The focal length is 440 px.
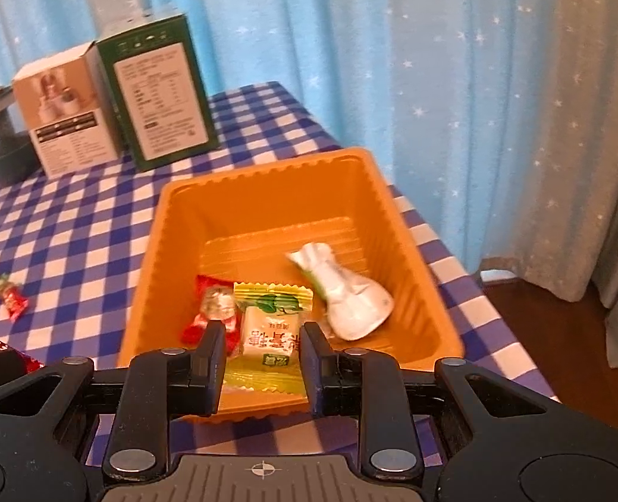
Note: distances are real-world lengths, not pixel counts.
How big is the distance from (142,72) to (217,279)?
328 mm

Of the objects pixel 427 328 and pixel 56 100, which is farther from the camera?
pixel 56 100

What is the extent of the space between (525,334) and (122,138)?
3.860ft

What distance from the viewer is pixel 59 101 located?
1.898 ft

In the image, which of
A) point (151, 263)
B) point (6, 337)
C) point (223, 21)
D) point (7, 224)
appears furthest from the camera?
point (223, 21)

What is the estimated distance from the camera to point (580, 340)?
3.763 feet

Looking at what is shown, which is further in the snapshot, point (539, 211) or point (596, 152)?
point (539, 211)

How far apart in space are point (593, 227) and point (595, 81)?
1.321ft

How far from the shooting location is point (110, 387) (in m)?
0.083

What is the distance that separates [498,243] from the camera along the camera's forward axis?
1265mm

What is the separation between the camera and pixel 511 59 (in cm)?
86.5

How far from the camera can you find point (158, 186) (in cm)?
56.1

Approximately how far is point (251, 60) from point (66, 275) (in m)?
0.577

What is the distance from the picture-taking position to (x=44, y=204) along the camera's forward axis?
579 mm

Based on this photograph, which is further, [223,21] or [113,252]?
[223,21]

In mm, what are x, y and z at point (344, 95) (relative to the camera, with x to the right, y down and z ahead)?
(81, -335, 925)

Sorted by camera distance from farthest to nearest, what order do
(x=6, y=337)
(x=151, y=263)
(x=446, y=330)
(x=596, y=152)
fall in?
(x=596, y=152) → (x=6, y=337) → (x=151, y=263) → (x=446, y=330)

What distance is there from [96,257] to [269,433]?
302 mm

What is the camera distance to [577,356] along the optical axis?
1112 millimetres

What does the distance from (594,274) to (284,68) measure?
112.8cm

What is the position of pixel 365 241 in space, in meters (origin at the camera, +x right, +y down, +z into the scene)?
(0.053, -0.009, 0.418)

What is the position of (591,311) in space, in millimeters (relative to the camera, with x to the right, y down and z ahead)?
(905, 202, 1207)

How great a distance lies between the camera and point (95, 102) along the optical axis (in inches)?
23.44
